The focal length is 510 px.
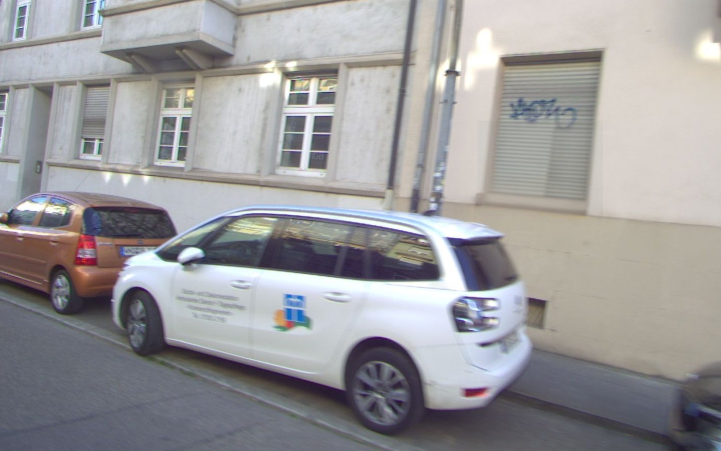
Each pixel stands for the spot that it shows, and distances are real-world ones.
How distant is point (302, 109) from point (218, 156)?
222 centimetres

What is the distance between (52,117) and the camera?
14513 millimetres

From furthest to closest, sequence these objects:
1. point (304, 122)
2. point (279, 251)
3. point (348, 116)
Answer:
point (304, 122)
point (348, 116)
point (279, 251)

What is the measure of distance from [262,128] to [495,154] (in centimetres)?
469

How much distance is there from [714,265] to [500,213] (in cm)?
266

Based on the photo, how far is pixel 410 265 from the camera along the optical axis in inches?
156

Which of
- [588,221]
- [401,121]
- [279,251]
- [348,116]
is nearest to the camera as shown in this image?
[279,251]

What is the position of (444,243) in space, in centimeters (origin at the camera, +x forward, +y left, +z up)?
(392, -66, -13)

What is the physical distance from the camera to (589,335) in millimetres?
6348

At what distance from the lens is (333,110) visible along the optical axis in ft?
30.3

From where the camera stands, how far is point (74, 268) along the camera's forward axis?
6460 millimetres

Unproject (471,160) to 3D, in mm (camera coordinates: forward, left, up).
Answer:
(7504, -1671, 928)

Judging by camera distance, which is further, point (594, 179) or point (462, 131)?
point (462, 131)

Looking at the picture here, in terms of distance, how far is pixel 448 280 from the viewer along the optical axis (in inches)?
151

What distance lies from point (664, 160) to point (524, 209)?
1806 millimetres

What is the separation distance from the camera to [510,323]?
4.01m

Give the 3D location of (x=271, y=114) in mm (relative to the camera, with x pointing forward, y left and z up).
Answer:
(9836, 1681, 2032)

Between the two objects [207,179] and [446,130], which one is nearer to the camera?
[446,130]

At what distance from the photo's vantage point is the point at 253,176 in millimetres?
10034

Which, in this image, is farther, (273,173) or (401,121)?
(273,173)

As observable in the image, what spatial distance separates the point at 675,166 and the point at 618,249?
1.18 metres

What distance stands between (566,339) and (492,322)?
3341 mm

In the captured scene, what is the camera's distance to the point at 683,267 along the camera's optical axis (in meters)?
5.84
